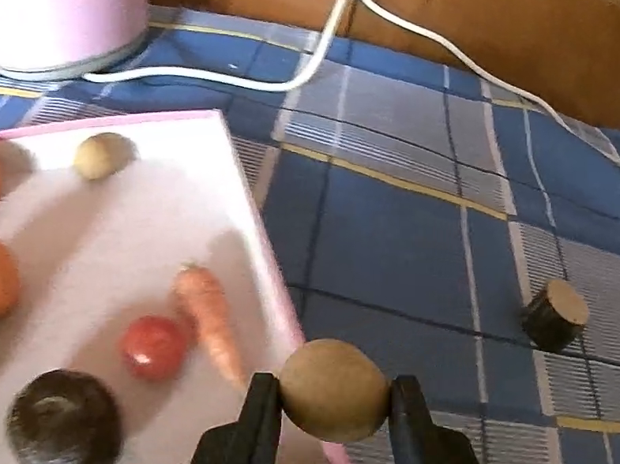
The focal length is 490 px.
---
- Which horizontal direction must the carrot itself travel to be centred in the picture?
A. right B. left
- A.
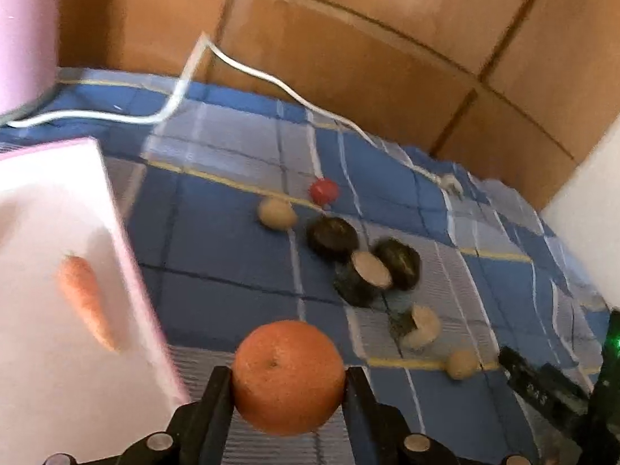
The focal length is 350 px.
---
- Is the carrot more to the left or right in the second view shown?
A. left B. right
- A.
